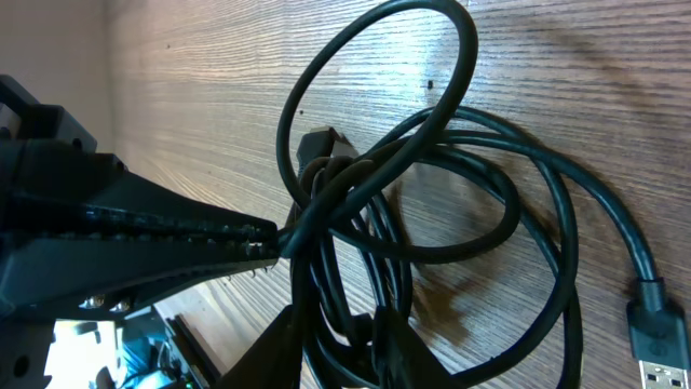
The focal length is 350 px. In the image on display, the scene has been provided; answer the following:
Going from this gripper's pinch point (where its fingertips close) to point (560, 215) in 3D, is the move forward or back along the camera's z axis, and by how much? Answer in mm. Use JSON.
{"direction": "forward", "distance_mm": 37}

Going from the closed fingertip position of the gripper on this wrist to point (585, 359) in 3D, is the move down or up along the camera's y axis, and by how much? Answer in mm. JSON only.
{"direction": "down", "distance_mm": 31}

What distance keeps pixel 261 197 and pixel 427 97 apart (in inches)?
7.19

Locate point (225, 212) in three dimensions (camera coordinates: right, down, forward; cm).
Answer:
(-4.1, 0.7, 12.3)

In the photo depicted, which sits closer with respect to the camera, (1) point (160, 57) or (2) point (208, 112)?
(2) point (208, 112)

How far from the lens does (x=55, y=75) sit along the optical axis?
67.2 cm

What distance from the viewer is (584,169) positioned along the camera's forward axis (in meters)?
0.128

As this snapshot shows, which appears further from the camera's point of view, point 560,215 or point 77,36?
point 77,36

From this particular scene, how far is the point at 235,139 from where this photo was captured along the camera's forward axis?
13.20 inches

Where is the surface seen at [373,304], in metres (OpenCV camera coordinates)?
(0.020, 0.070, 0.221)

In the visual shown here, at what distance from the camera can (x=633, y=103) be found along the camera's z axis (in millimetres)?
118

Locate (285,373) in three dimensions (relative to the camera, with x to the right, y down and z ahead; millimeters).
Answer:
(-11, 36, 69)

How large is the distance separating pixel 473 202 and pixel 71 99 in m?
0.829

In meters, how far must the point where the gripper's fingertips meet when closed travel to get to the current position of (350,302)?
0.148

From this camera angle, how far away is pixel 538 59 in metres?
0.138

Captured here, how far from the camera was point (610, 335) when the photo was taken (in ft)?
0.428

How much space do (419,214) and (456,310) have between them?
0.052 m

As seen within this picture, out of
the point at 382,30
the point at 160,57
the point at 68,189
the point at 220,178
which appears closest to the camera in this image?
the point at 68,189

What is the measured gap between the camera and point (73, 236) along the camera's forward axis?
0.337ft

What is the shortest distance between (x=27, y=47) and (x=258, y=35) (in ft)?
2.079

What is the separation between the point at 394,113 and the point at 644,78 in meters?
0.106

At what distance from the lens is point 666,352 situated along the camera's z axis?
11.3 cm

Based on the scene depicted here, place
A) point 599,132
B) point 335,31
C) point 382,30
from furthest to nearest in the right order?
point 335,31, point 382,30, point 599,132

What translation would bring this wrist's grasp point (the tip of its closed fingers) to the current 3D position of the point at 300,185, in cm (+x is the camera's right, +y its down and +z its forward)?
(-1.5, -3.8, 3.7)

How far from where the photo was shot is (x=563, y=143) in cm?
13.5

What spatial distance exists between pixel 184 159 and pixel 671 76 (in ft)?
1.501

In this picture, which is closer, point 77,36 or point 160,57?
point 160,57
